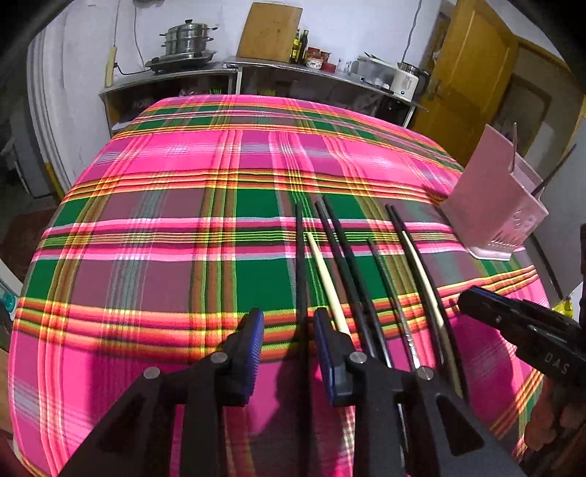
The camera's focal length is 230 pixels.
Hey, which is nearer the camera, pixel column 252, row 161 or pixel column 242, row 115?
pixel column 252, row 161
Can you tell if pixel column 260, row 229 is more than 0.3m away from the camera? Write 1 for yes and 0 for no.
0
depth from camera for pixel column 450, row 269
0.184m
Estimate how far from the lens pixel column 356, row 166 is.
0.257m
